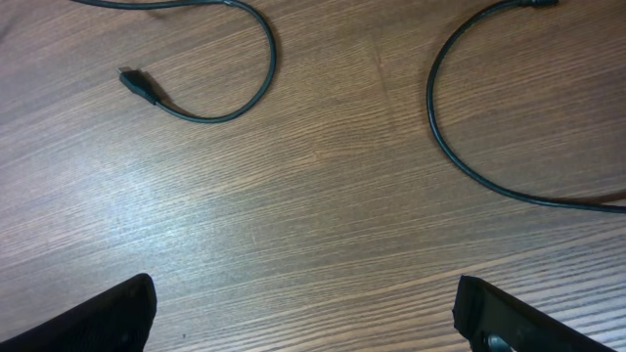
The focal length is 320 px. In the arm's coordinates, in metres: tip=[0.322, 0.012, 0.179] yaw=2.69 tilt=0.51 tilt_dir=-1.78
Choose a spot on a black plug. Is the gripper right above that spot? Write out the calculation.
Black plug: pixel (133, 79)
Going straight down, the gripper lands at: (338, 229)
Error right in the picture ≈ -0.199 m
Error up in the picture ≈ 0.141 m
Picture right, in the arm's axes = (cos(yaw), sin(yaw)) = (cos(2.69), sin(2.69)) = (-0.900, 0.436)
Picture up, in the arm's axes = (-sin(yaw), cos(yaw)) = (-0.436, -0.900)
Move = error right × picture right + error up × picture up = -0.199 × (-0.900, 0.436) + 0.141 × (-0.436, -0.900) = (0.118, -0.214) m
Goal = tip + move = (0.322, 0.012) + (0.118, -0.214) = (0.440, -0.202) m
Distance to move = √(0.118² + (-0.214)²) = 0.244 m
Lined up (within 0.02 m)? 0.244 ≥ 0.02, so no
